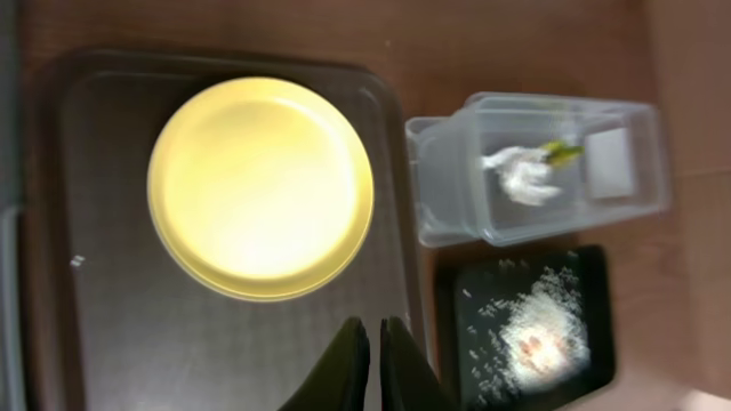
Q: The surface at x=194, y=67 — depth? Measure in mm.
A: 304 millimeters.
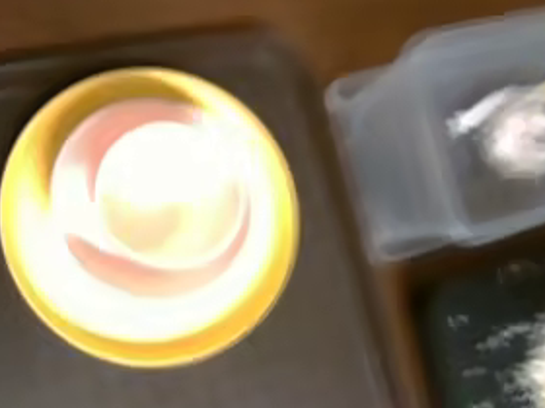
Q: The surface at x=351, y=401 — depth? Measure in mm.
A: 440 millimeters.
